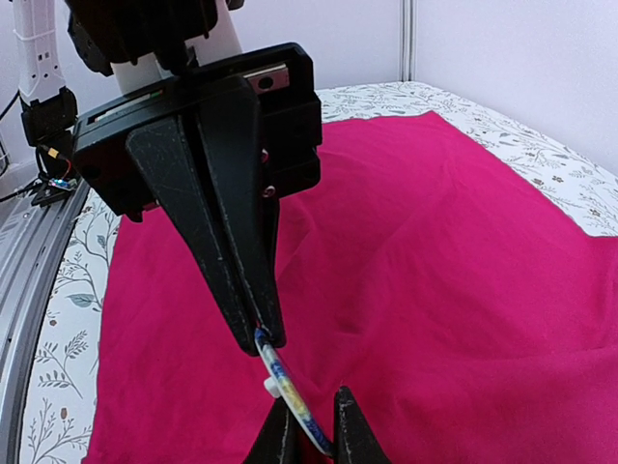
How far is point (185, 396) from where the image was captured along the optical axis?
6.22 inches

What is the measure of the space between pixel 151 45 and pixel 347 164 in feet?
1.001

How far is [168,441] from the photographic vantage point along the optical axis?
5.33 inches

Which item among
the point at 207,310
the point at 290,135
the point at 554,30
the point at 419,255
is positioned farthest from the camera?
the point at 554,30

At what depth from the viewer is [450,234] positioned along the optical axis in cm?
25.6

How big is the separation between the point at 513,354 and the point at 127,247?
31.3 centimetres

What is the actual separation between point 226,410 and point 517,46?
0.668 m

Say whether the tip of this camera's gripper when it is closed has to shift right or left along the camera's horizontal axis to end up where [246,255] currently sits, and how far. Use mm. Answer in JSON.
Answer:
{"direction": "left", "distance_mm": 19}

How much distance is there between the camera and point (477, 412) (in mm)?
138

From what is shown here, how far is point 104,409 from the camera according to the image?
146 millimetres

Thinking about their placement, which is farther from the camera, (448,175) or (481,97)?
(481,97)

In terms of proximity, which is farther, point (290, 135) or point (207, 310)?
point (207, 310)

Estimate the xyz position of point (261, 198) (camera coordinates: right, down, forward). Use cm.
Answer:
(-1.5, -1.0, 9.8)

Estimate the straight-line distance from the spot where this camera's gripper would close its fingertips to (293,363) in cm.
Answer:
8.5

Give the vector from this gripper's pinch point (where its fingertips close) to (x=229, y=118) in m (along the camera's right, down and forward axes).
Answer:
(-0.026, -0.087, 0.002)

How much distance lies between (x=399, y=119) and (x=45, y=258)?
1.684 feet

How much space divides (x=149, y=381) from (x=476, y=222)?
10.99 inches

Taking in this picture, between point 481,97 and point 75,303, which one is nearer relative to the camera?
point 75,303

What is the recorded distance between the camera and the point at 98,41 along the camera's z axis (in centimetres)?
6.3

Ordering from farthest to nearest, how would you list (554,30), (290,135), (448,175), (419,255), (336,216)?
(554,30) > (448,175) > (336,216) > (419,255) > (290,135)

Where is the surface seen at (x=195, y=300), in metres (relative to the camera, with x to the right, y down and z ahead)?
(-0.080, 0.048, 0.217)

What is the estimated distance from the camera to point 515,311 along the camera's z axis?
0.187 meters

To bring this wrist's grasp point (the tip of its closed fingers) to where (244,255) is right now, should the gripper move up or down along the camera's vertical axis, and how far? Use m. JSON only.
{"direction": "up", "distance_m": 0.046}

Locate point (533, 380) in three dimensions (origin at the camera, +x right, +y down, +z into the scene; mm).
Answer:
(128, 86, 146)

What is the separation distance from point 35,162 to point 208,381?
66.7 cm

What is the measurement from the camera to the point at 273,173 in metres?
0.142

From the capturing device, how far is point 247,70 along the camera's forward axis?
115mm
